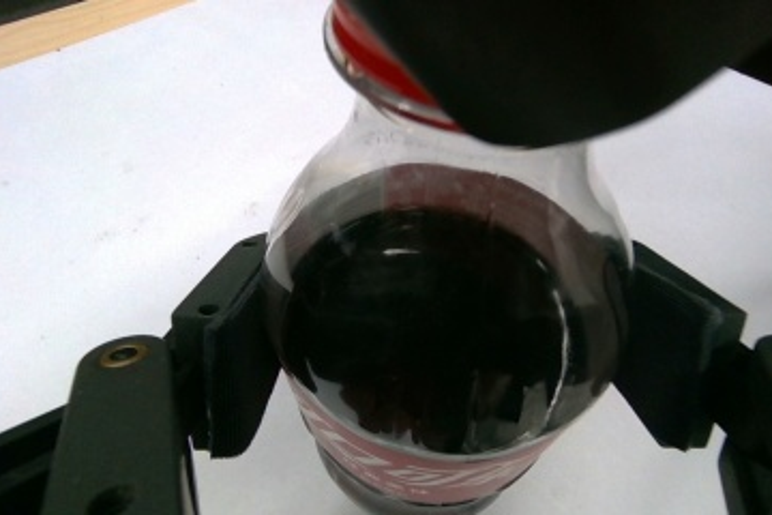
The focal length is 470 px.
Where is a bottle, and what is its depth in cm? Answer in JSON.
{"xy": [447, 267], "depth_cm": 6.8}
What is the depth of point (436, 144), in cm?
6.8
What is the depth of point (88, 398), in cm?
6.1
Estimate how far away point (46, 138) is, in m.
0.280
